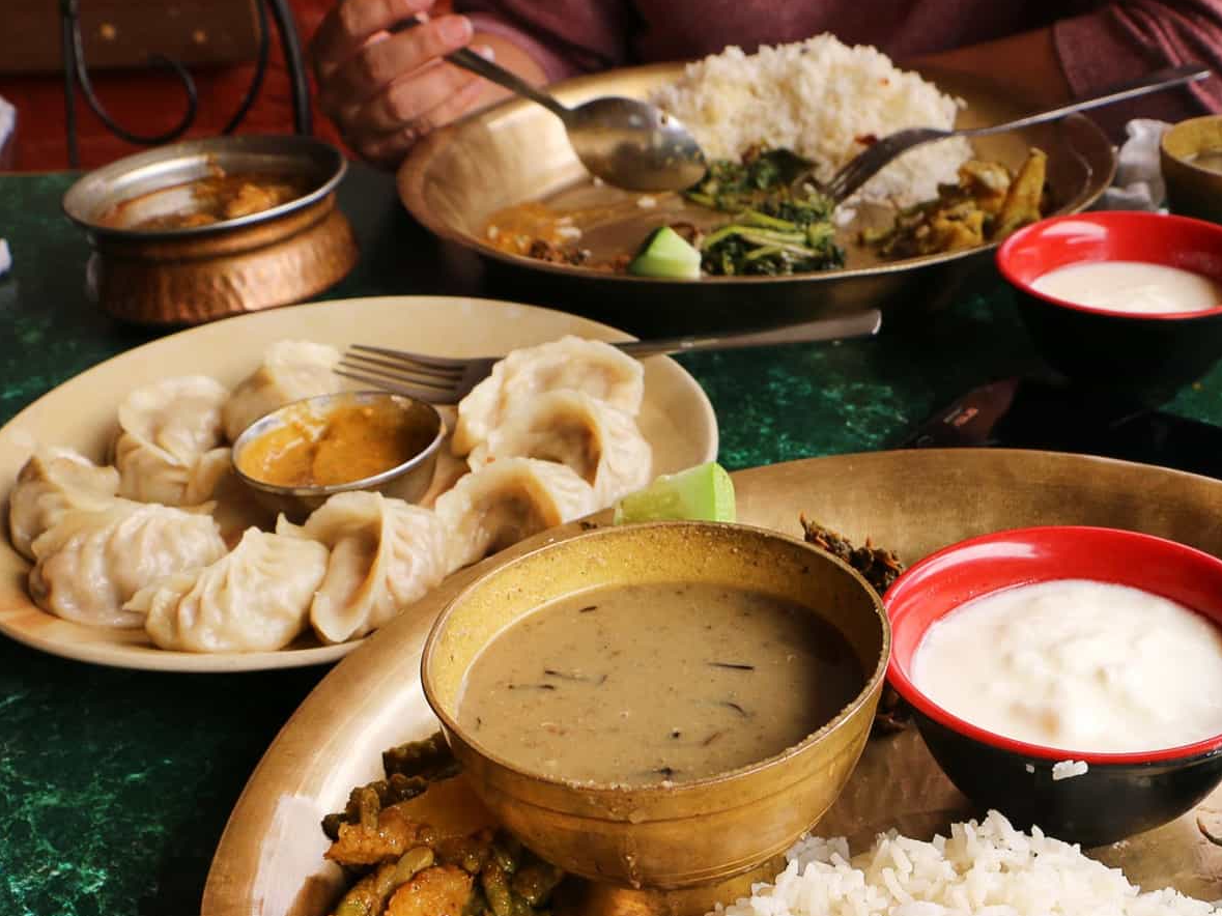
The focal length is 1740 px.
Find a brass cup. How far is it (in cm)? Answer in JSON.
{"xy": [660, 821], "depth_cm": 32.5}
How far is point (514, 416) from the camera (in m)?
0.50
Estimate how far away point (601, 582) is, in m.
0.38
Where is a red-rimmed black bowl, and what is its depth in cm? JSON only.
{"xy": [1104, 774], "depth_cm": 35.8}
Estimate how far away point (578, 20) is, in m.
0.79
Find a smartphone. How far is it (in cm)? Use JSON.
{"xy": [1167, 446], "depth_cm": 49.4}
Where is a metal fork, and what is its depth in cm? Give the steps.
Position in the image: (478, 369)
Opposite edges: (342, 373), (877, 326)
Size in pixels = sqrt((877 - 342)**2 + (373 - 326)**2) = 537 px
True size ~ 16.5 cm
Depth = focal length * true size / size in pixels = 1740 * 16.5 / 537 = 53.5 cm
